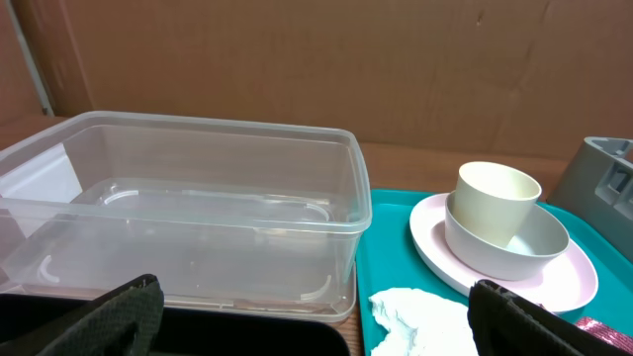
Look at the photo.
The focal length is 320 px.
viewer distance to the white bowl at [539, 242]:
13.4 inches
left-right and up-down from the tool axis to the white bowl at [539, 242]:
9.3 inches to the right; 5.5 inches down
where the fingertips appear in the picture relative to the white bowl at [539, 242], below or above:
below
